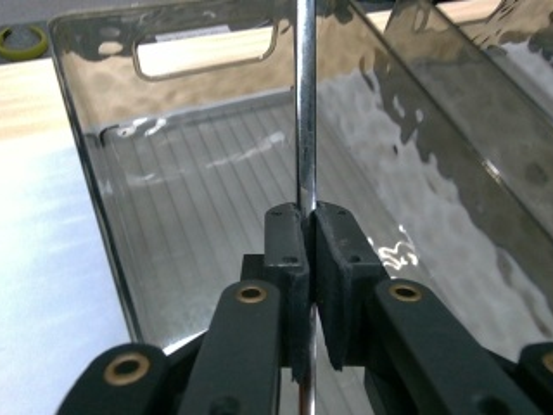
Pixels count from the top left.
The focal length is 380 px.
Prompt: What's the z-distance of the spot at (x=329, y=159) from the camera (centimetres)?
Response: 24.2 cm or so.

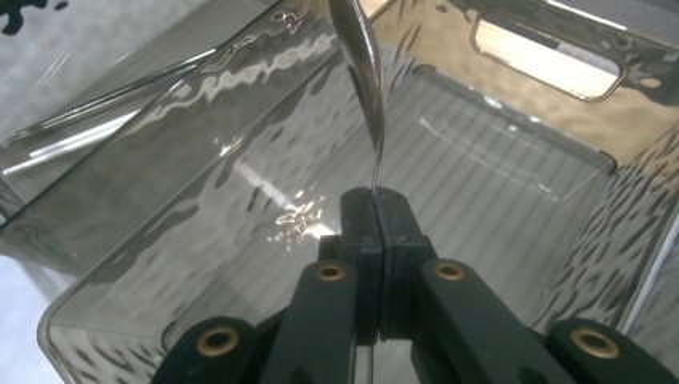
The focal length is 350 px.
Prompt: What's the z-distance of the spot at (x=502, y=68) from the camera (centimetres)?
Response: 22.5 cm or so.

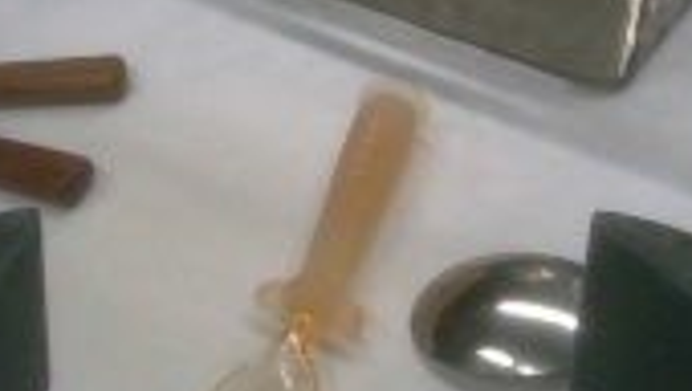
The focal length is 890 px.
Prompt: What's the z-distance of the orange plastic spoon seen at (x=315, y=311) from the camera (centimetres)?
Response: 21.4 cm or so.

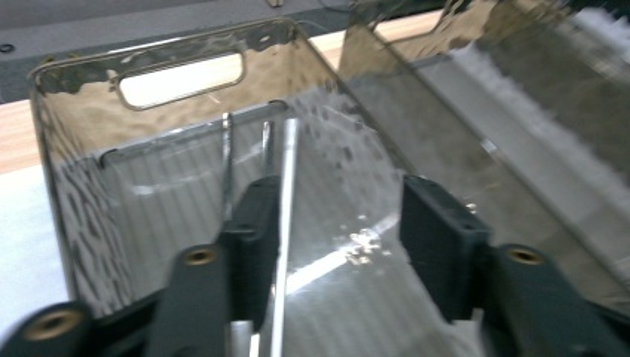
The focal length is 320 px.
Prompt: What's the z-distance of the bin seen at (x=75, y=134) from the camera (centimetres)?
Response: 19.6 cm or so.

